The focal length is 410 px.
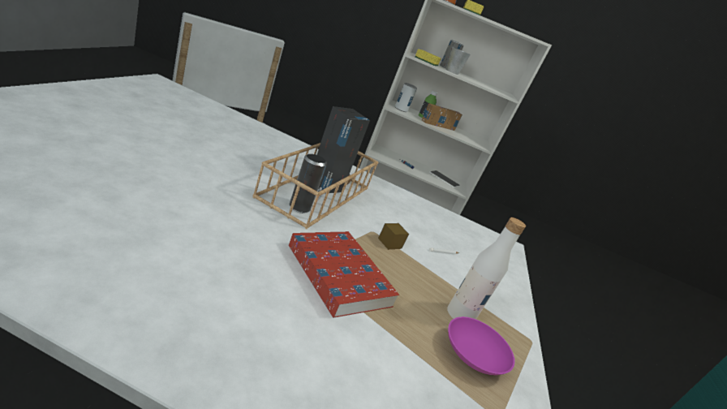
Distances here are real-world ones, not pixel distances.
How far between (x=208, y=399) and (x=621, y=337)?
8.511 feet

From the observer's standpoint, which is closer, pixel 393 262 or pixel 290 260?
pixel 290 260

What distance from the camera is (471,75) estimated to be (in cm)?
198.1

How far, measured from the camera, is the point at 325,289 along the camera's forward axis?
0.724 metres

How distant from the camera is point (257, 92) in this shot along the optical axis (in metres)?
1.893

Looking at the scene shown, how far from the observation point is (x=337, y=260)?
79.8 cm

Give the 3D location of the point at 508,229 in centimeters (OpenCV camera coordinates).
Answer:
(26.2, 4.5, 74.6)

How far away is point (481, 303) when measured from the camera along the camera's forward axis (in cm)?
79.6

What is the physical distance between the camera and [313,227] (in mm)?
933

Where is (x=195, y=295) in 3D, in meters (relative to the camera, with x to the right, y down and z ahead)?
(-0.260, 0.141, 0.640)

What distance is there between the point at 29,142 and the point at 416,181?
5.593 ft

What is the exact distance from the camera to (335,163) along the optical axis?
1.058 m

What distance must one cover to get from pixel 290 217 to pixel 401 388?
443 millimetres

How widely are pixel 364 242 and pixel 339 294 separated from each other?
0.844 ft

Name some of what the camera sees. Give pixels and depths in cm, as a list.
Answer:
- can (310, 179): 92.3 cm
- bowl (480, 346): 77.5 cm
- block (393, 236): 95.1 cm
- bottle (485, 273): 76.9 cm

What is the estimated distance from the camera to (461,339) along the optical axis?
2.529 ft

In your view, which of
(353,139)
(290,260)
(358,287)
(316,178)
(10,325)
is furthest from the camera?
(353,139)

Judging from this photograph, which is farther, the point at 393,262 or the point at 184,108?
the point at 184,108
